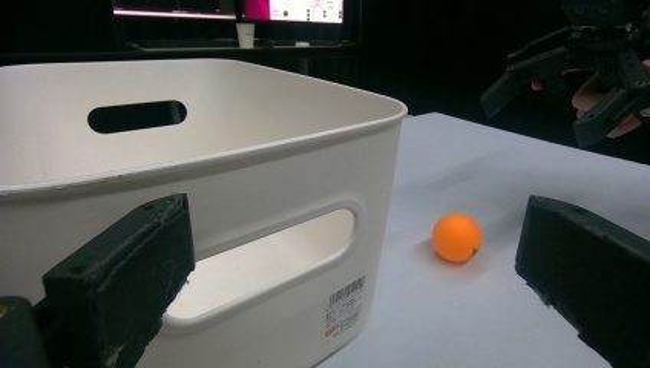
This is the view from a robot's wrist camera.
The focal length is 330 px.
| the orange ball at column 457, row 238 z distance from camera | 26.9 centimeters |
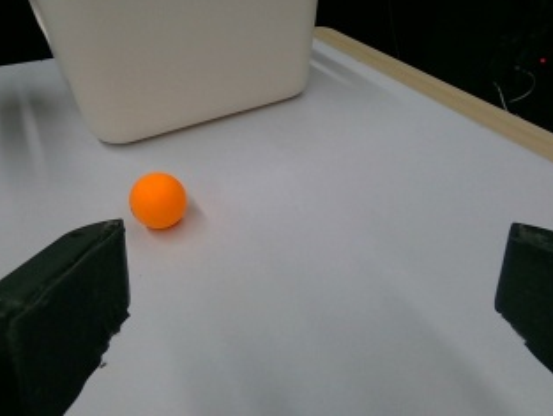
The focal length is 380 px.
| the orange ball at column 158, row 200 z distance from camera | 25.9 centimeters |
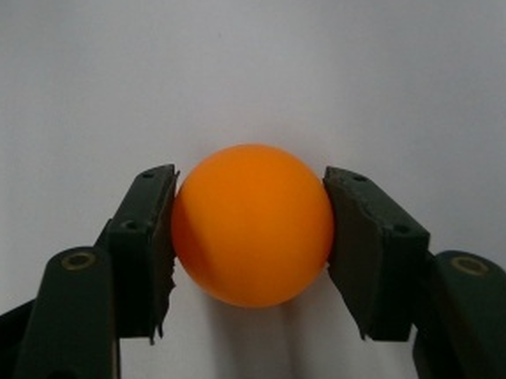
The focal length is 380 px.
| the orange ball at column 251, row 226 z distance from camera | 6.7 centimeters |
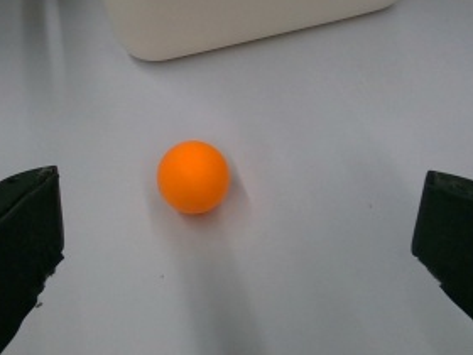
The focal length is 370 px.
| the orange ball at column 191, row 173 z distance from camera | 18.6 centimeters |
